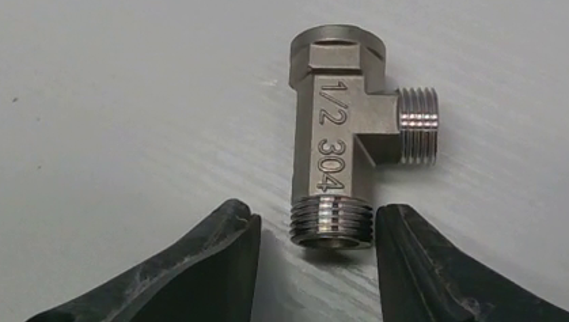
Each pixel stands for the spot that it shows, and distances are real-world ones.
Point (x=250, y=113) and point (x=88, y=166) sit about 0.050 meters from each other.
Point (x=118, y=193) has a depth from the camera of 0.169 meters.
The distance of point (x=118, y=193) from point (x=304, y=212) is about 0.060 meters.
